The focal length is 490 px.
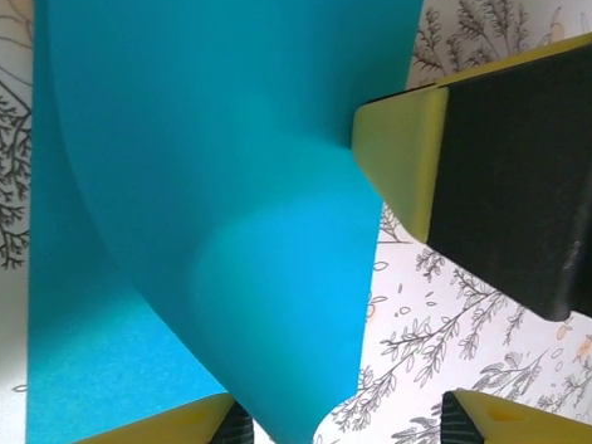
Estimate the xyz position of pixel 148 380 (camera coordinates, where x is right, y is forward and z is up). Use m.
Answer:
(-0.036, 0.123, -0.039)

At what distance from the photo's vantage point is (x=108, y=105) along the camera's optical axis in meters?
0.103

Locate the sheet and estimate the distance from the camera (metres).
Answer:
(220,145), 0.119 metres

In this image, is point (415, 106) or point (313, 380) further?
point (313, 380)

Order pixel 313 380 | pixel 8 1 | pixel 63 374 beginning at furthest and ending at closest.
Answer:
pixel 313 380, pixel 63 374, pixel 8 1

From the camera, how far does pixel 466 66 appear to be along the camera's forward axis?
16.0 cm

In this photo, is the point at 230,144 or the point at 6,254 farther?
the point at 230,144

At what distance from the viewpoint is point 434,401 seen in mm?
196

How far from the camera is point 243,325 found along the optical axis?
0.440ft

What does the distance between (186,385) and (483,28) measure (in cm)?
14.4

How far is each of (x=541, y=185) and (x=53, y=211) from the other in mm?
96

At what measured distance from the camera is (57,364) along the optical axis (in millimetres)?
110

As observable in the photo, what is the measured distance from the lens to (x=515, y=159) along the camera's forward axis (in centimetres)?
9.2

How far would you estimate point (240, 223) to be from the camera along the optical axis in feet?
0.416

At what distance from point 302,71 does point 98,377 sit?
8.9cm

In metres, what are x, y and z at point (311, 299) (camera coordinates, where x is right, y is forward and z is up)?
(0.005, 0.145, -0.023)

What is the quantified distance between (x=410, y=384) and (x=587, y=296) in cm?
10.7

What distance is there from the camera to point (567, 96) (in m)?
0.085
